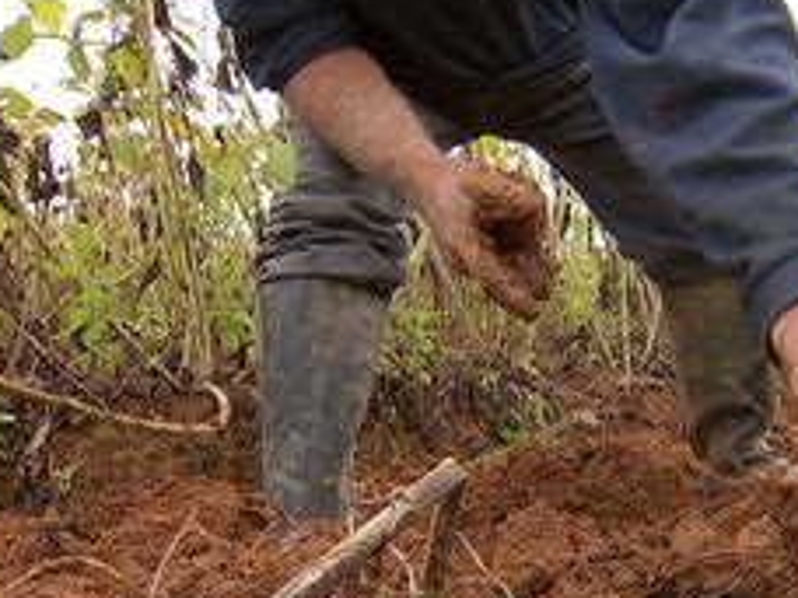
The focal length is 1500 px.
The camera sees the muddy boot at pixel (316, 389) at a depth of 5.5 feet.
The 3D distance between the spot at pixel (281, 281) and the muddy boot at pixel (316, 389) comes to 0.4 feet.
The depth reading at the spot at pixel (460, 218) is 4.3 feet.
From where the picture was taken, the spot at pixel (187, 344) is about 6.8 feet away.
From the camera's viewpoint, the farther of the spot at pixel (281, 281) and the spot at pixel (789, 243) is the spot at pixel (281, 281).
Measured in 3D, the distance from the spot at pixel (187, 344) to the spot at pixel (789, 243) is 3.8 feet.
